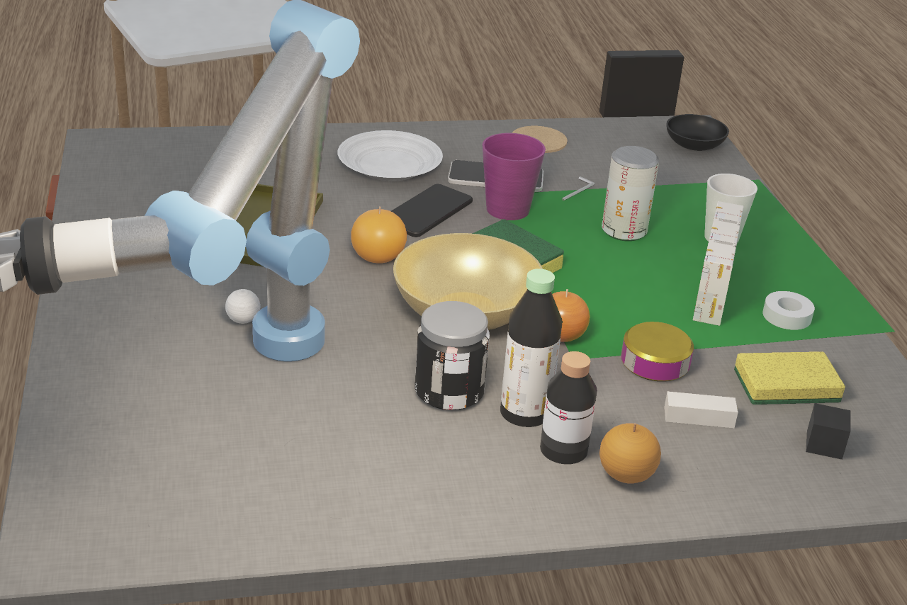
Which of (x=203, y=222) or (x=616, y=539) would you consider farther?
(x=616, y=539)

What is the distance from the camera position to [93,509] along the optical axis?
50.70 inches

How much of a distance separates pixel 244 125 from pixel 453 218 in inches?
24.77

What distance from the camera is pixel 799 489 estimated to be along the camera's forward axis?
4.526 ft

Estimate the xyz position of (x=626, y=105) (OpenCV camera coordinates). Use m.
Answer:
(0.527, -0.598, 3.866)

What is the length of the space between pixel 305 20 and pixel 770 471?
704 millimetres

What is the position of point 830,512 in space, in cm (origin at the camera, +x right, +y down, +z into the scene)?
(40.2, 22.4, 135.2)

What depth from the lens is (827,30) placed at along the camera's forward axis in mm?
4646

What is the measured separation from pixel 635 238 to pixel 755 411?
0.395 metres

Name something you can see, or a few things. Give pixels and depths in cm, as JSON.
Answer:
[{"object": "can", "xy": [630, 193], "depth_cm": 176.4}]

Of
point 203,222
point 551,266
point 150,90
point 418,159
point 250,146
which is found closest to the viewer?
point 203,222

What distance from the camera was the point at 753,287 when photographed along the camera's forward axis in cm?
172.6

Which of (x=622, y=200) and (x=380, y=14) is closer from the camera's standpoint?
(x=622, y=200)

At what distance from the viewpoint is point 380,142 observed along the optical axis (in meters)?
2.002

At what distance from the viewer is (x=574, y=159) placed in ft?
6.621

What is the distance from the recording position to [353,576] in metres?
1.249

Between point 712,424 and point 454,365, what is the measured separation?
0.308 m

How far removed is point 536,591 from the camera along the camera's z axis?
2214 millimetres
